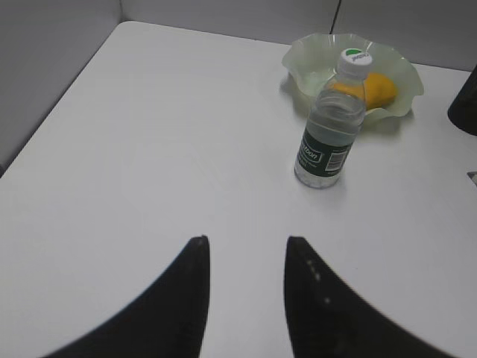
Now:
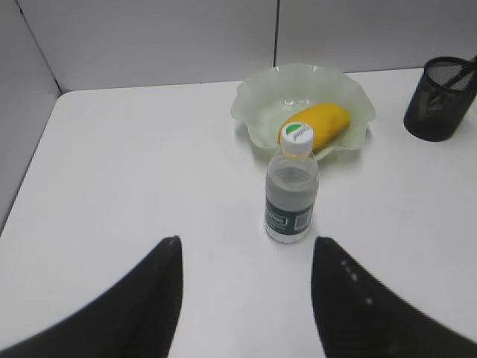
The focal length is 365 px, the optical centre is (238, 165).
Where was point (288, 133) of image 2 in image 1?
[347, 54]
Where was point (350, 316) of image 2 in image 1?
on the gripper
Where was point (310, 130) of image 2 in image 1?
[369, 57]
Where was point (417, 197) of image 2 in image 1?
[449, 177]
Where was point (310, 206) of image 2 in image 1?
[348, 146]
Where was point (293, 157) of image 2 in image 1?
[346, 83]
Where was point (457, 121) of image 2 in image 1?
out of view
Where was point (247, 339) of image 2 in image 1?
[259, 256]
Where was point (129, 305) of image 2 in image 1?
on the gripper
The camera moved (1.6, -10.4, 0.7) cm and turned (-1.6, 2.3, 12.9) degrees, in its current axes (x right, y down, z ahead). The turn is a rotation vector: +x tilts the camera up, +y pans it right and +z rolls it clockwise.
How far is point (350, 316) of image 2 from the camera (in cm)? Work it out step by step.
Match in image 1: it moves with the camera, so can't triangulate
Depth by eye ≈ 8.3 cm
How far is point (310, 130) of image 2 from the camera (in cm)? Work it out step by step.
Match in image 1: (369, 57)
Lens distortion: small
Without the rotation = (369, 57) rotated by (1.6, -2.3, -12.9) degrees = (326, 22)
Shift in y = 22 - 130 = -108 px
Pixels from centre = 22 - 165 = -143 px
Depth = (focal length * move down - pixels from centre * move ahead) / shift = (365 * (-10.4) - (-143) * 0.7) / (-108) = (-3796 - (-100.1)) / (-108) = -3695.9 / (-108) = 34.2 cm
